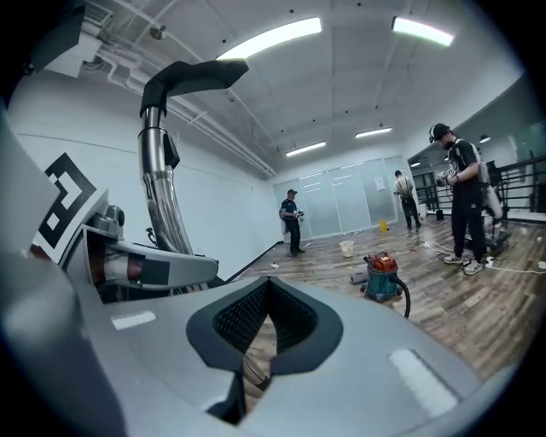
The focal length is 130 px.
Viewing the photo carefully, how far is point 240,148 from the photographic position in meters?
2.77

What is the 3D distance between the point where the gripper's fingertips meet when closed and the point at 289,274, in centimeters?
232.3

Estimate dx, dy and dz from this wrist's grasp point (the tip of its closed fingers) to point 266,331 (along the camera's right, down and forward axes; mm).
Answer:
(-35, 1047, 851)

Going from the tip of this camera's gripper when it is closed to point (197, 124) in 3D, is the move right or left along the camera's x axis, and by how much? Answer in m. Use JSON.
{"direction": "left", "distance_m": 1.169}

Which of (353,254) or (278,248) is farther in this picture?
(278,248)

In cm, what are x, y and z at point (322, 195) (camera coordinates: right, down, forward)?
(186.1, -63.7, 444.3)

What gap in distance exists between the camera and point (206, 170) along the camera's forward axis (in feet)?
7.50

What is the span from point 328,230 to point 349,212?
3.206 feet

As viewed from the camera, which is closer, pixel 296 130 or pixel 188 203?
pixel 188 203

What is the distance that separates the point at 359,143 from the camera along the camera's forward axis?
392.7 cm

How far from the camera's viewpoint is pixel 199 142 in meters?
2.18

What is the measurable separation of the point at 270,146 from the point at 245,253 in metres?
3.64

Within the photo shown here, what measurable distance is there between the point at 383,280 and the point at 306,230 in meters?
3.75

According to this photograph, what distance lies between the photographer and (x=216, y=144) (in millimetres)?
2685

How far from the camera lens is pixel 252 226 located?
3482 millimetres

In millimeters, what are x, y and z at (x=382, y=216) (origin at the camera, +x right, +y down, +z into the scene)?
(3865, 98, 3672)

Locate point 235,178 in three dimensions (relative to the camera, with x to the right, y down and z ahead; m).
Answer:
(-0.926, -0.892, 3.194)

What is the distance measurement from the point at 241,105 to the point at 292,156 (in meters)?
2.88

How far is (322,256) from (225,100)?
13.297 ft

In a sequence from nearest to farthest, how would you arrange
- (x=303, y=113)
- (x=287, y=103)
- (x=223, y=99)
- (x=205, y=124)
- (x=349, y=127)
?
(x=205, y=124) < (x=223, y=99) < (x=287, y=103) < (x=303, y=113) < (x=349, y=127)

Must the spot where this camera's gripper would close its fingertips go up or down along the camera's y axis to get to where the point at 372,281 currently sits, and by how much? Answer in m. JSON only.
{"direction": "down", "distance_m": 0.612}

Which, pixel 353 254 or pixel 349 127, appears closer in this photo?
pixel 353 254

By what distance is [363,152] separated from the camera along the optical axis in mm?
3914

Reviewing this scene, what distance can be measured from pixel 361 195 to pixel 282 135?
3404 mm

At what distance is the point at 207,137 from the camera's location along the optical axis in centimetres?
244.4

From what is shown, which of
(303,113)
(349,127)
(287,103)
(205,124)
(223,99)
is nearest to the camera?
(205,124)

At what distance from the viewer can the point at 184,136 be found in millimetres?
1851
